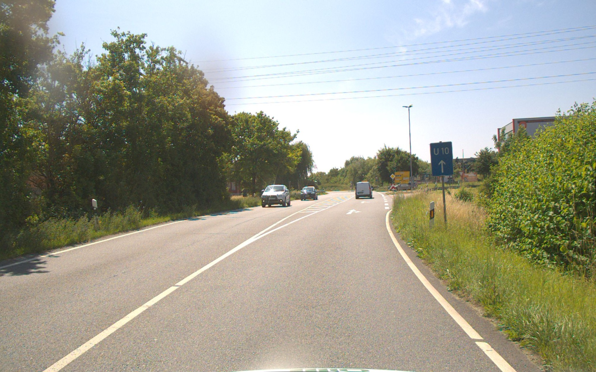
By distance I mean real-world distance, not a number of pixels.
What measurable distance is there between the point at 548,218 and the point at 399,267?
2811 millimetres

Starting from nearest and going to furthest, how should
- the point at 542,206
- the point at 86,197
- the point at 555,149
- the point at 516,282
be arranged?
the point at 516,282 < the point at 542,206 < the point at 555,149 < the point at 86,197

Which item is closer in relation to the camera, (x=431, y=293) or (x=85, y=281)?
(x=431, y=293)

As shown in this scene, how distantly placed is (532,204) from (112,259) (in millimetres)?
8244

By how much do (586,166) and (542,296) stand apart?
388cm

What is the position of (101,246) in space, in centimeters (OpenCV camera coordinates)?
(-483, 147, 1203)

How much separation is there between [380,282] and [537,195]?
3809 millimetres

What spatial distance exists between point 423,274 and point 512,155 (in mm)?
7185

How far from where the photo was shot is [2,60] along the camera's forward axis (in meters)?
14.0

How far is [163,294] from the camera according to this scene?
6.90 m

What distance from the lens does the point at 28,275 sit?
8.31 meters

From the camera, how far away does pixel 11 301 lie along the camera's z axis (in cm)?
650

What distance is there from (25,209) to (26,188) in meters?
0.58

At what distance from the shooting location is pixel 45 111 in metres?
16.8

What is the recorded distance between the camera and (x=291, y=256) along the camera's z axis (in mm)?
10534

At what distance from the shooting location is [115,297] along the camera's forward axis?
671 cm

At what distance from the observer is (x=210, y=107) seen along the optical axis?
32.1 m

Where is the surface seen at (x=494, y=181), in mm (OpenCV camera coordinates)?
(5851, -30, 15284)

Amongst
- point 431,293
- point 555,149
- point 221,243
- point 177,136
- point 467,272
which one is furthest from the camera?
point 177,136

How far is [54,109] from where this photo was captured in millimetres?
17751

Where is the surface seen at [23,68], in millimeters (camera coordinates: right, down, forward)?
(-7662, -3010, 13733)

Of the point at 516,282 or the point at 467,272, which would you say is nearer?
the point at 516,282

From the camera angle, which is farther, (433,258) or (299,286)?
(433,258)
